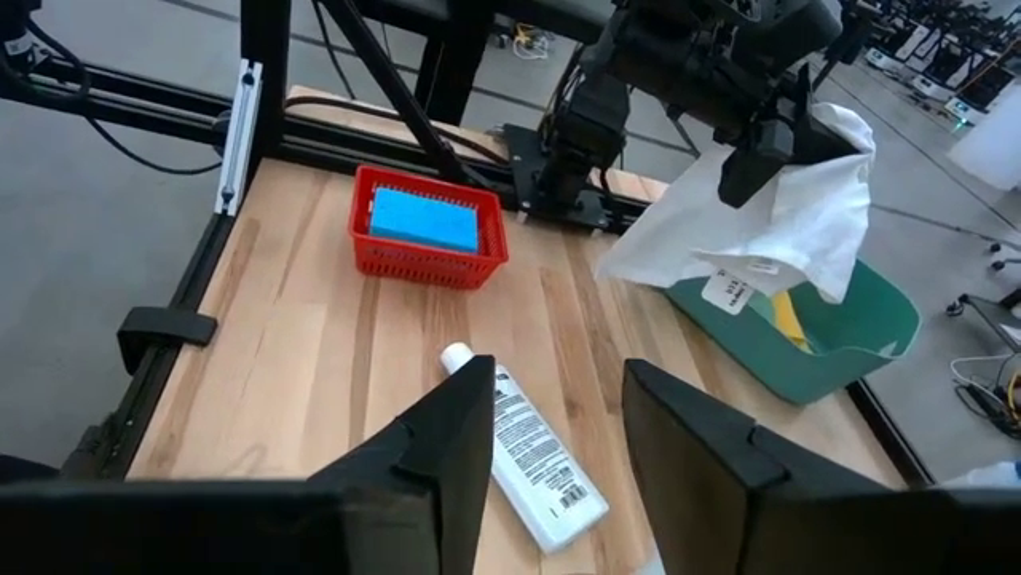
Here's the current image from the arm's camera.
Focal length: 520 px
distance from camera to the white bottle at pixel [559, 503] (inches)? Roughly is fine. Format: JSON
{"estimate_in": 15}
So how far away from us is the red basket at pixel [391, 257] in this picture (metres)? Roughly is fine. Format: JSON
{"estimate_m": 0.49}
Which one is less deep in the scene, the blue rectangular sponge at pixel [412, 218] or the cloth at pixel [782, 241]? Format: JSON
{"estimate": "cloth"}
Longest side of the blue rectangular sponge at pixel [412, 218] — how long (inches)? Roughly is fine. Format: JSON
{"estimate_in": 4}
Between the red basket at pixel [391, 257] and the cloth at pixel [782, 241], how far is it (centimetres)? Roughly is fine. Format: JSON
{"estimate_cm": 33}
